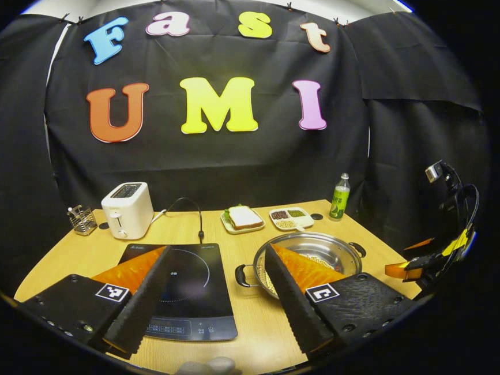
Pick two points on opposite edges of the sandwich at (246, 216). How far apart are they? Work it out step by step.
Actual span ≈ 11.9 cm
Edge pixels: (226, 219), (257, 215)
Apparent span = sqrt((257 - 226)^2 + (219 - 215)^2) = 31 px
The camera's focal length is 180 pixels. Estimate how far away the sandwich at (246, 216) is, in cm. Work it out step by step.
Distance = focal length * actual span / apparent span = 180 * 11.9 / 31 = 69.1 cm
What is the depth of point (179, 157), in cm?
84.4
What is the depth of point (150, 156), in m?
0.820
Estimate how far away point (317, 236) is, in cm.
45.6
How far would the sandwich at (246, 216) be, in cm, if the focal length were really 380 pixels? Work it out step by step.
Distance = focal length * actual span / apparent span = 380 * 11.9 / 31 = 145.9 cm
